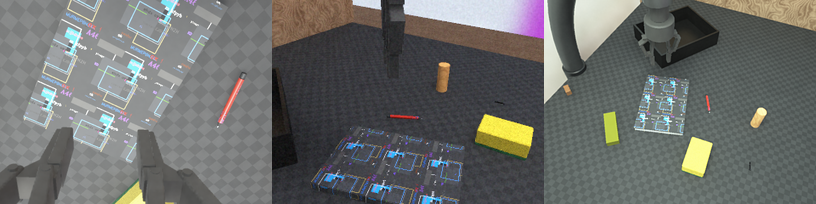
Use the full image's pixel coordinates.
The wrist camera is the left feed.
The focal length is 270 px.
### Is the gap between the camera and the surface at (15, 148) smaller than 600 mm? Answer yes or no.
Yes.

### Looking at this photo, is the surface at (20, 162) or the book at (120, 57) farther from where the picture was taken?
The surface at (20, 162).

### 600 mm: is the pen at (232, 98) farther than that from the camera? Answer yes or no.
No.

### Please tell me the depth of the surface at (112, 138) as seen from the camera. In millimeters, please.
386 mm.

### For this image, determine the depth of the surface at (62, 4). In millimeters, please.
330 mm.

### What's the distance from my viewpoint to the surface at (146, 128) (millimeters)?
382 mm.

